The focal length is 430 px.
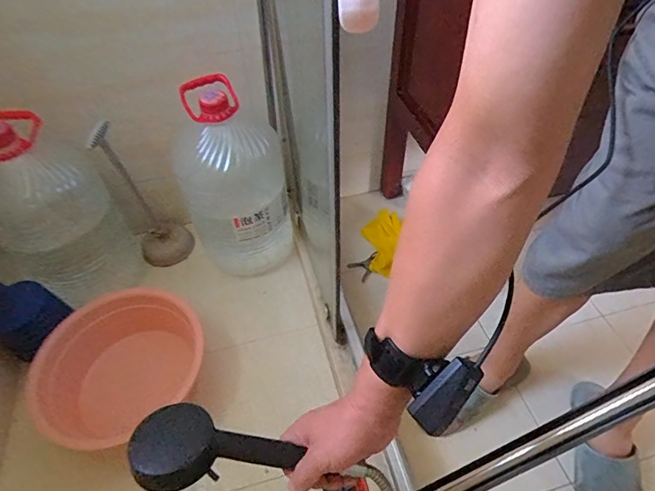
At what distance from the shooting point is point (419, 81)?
102.9 centimetres

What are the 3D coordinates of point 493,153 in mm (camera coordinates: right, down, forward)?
(117, -64, 300)

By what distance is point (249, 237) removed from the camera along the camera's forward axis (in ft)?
3.340

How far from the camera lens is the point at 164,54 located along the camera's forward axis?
0.903 meters

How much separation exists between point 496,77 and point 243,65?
0.859 meters

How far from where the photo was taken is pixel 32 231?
2.893ft

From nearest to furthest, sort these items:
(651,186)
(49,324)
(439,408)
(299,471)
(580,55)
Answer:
(580,55), (439,408), (299,471), (651,186), (49,324)

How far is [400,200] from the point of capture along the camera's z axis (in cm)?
135.8

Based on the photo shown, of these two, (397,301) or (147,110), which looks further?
(147,110)

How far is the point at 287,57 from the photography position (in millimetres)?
955

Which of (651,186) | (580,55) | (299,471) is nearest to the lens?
(580,55)

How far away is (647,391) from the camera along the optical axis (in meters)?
0.446

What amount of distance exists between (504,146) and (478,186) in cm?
3.7

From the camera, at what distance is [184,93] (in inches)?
34.99

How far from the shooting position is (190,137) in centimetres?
113.5

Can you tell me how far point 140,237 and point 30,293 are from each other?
32.9cm

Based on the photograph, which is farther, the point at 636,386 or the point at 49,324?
the point at 49,324

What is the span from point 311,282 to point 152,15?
2.143 ft

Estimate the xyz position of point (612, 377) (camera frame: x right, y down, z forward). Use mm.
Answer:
(664, 307, 996)

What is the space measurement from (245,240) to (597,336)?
0.870 meters

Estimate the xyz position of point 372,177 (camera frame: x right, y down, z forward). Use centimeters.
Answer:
(14.1, -21.2, 132.6)

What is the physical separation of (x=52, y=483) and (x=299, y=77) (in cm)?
103.5

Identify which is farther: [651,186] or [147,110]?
[147,110]
